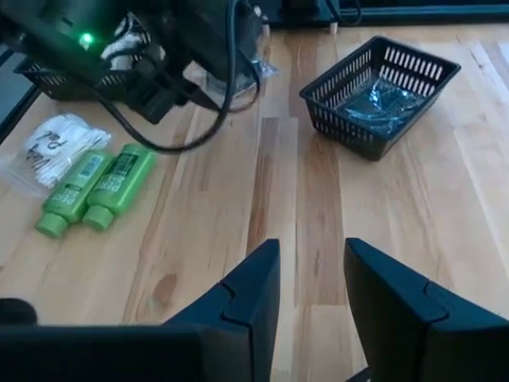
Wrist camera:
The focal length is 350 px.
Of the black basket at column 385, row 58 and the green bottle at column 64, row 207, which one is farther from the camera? The black basket
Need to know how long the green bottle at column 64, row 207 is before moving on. 9.7 cm
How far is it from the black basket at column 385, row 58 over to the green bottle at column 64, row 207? 39.6 cm
